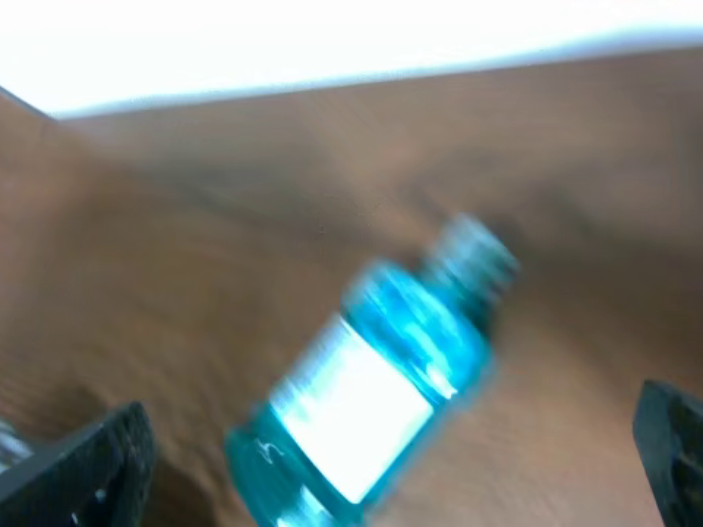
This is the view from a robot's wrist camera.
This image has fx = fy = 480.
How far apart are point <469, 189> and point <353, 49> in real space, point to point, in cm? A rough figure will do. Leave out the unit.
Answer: 14
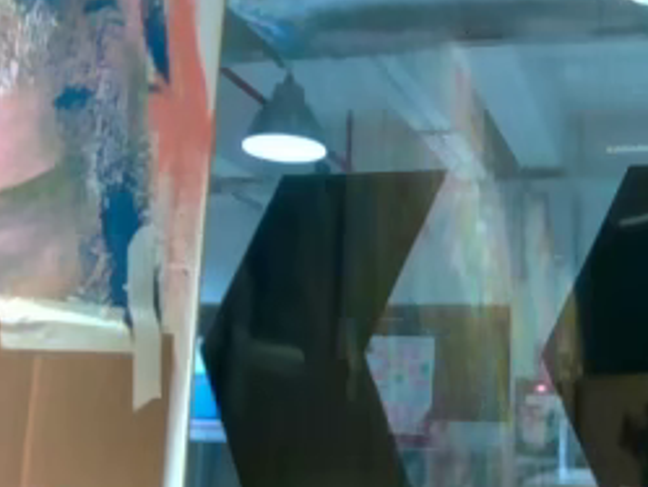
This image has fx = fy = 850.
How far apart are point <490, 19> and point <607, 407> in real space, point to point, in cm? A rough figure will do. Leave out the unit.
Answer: 46
